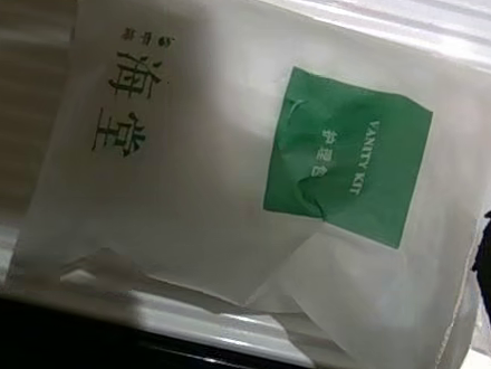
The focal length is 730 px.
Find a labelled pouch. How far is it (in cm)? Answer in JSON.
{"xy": [283, 155], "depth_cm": 15.3}
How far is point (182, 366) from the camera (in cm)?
15.4
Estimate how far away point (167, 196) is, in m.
0.15
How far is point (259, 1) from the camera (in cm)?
15.4
